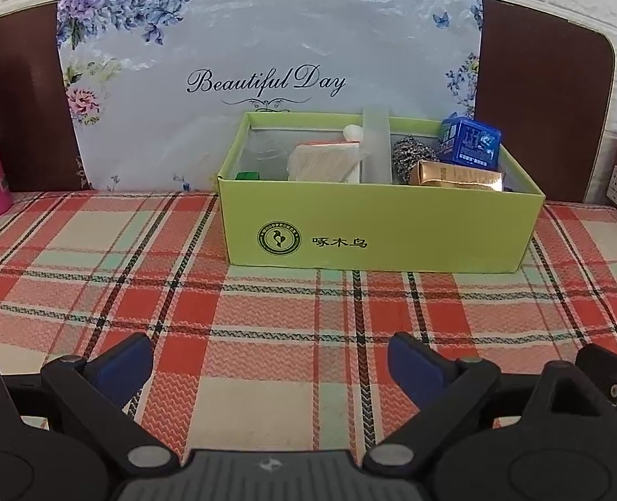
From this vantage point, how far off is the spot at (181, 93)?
16.3 in
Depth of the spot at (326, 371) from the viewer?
10.7 in
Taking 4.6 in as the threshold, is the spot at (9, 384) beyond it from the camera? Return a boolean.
False
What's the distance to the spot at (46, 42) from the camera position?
14.5 in
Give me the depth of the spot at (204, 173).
18.7 in
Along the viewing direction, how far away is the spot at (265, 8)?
14.4 in
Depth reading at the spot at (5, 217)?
16.4 in
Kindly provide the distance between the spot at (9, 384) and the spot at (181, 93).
15.9 in
